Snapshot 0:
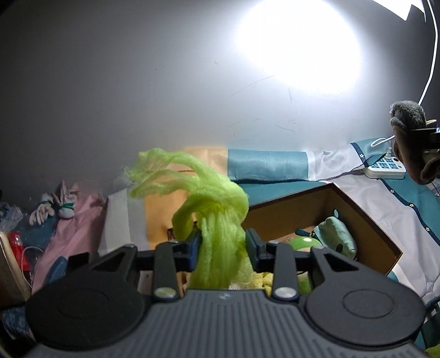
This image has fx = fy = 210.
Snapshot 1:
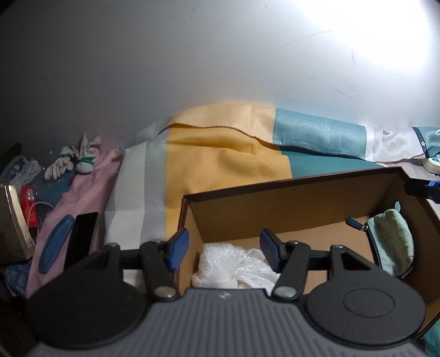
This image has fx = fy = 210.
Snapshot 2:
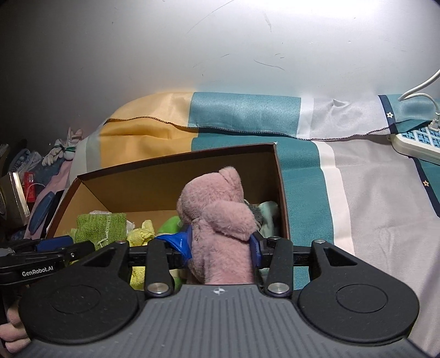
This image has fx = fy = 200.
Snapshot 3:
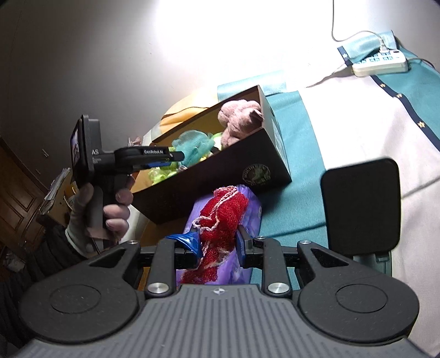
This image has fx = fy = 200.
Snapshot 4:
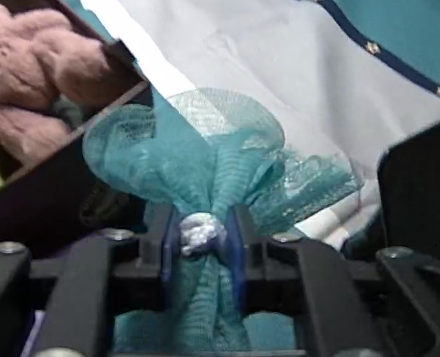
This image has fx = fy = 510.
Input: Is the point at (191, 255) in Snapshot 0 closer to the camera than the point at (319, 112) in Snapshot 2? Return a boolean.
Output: true
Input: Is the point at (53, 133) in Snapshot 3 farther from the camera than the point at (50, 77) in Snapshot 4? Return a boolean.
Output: true
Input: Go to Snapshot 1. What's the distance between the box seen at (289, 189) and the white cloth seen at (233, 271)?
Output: 4.6 inches
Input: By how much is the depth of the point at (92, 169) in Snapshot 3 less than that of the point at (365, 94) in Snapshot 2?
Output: 4.8 inches
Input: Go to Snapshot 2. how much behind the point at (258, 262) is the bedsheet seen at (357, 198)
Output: 6.2 inches
